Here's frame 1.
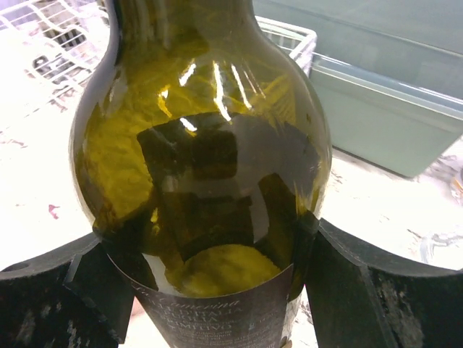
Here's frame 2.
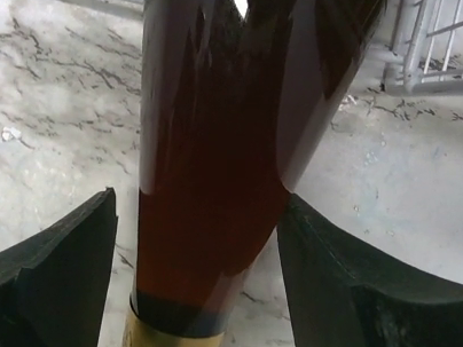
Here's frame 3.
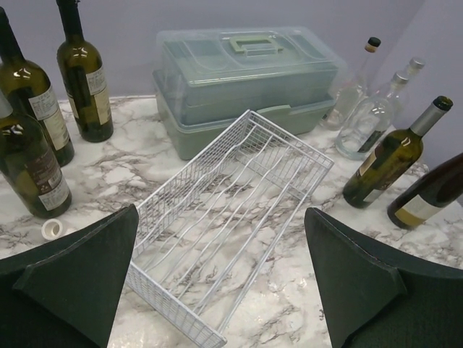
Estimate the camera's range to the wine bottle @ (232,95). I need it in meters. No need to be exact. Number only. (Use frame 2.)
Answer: 0.10
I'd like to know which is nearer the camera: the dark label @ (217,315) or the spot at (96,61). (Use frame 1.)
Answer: dark label @ (217,315)
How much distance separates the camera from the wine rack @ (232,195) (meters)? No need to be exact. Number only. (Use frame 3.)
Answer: 0.62
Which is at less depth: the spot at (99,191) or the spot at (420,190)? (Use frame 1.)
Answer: spot at (99,191)
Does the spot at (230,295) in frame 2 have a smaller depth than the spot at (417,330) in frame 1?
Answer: No
